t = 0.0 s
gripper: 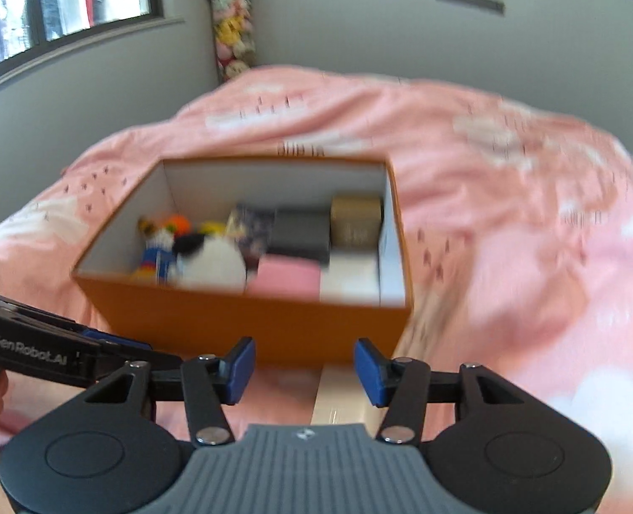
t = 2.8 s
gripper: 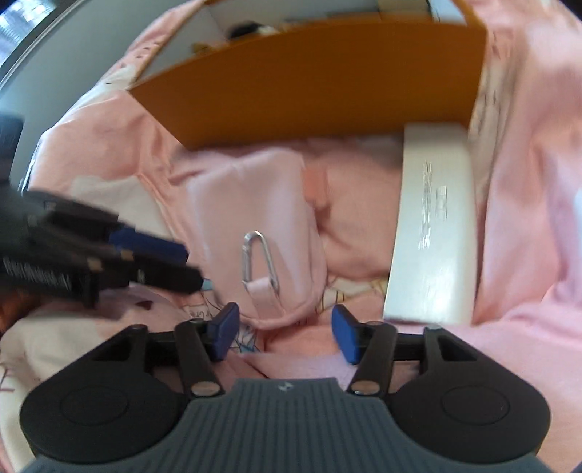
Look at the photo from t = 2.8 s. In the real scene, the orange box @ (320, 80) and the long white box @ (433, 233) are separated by 134 millimetres, point to point.
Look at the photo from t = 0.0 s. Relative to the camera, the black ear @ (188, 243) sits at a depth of 270 millimetres.
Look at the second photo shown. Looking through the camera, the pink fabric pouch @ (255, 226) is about 178 millimetres away.
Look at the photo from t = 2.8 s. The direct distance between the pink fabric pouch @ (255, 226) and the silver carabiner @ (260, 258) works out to 22 millimetres.
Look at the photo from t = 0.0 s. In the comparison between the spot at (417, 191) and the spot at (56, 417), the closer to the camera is the spot at (56, 417).
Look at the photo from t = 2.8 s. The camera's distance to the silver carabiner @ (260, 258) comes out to 177 millimetres.
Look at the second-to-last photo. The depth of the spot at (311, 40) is 1666 millimetres.
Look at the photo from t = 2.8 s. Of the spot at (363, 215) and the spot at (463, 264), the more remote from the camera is the spot at (363, 215).
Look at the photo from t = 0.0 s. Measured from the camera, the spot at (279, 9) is 1564 millimetres away.
